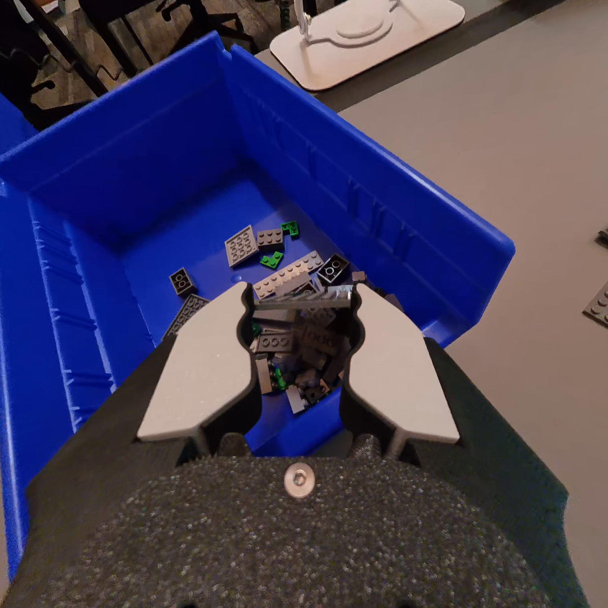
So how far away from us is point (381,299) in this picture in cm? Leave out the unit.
11
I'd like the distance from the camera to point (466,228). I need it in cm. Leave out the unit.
11
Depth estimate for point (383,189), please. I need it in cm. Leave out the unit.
14
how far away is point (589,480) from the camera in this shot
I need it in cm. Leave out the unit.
14
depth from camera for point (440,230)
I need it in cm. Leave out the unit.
12
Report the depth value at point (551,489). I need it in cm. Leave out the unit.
14
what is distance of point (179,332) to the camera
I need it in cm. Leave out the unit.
9
